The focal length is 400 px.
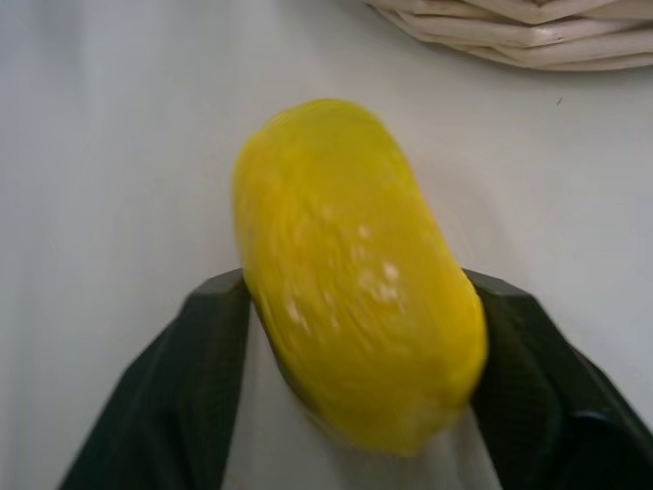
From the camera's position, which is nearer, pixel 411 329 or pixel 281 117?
pixel 411 329

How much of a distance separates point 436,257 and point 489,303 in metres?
0.01

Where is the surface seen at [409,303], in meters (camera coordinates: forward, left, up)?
(0.064, -0.014, -0.009)

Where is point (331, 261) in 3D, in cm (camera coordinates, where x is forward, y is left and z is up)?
(6.7, -0.2, -0.3)

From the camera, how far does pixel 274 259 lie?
0.07 meters

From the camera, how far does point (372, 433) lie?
0.225 ft

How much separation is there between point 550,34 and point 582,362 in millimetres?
101

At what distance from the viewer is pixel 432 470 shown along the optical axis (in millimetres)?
82

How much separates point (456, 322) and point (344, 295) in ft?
0.06

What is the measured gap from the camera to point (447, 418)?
70mm

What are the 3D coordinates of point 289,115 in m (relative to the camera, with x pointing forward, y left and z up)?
(0.087, 0.007, 0.028)

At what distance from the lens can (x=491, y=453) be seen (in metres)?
0.07

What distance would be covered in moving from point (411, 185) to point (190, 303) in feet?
0.15

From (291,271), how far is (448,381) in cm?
3.2

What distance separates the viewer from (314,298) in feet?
0.22

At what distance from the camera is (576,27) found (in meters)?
0.12

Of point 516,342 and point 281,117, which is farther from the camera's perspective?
point 281,117

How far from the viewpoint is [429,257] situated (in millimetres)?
68

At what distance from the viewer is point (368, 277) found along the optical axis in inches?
2.56
